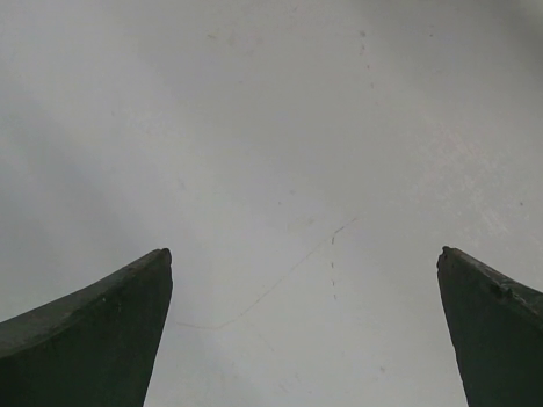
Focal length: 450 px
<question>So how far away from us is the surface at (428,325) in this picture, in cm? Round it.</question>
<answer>Around 36 cm.</answer>
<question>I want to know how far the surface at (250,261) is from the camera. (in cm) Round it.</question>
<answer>Approximately 36 cm.</answer>
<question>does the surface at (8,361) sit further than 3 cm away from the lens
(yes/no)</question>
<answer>Yes</answer>
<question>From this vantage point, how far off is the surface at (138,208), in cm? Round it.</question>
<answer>Estimated at 36 cm.</answer>
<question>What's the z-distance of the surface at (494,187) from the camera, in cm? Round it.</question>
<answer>36 cm.</answer>
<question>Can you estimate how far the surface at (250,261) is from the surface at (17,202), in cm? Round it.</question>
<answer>About 18 cm apart.</answer>
